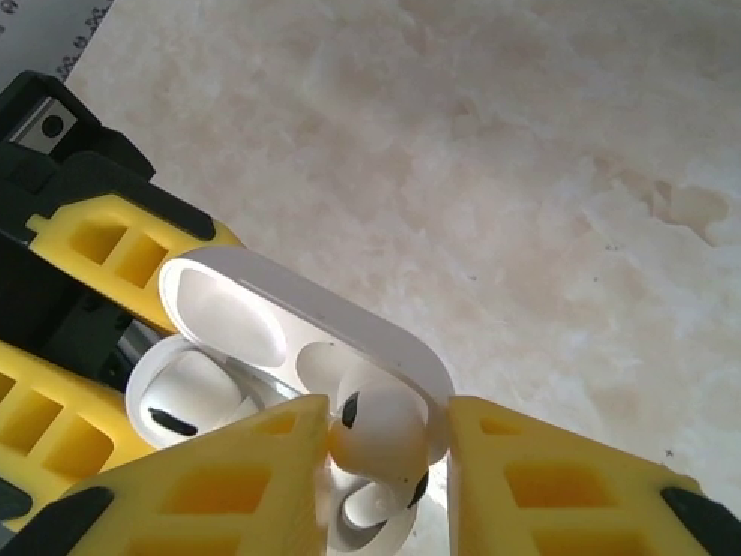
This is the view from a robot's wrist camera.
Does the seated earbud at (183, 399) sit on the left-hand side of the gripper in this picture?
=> yes
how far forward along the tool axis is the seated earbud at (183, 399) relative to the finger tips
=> 1.4 centimeters
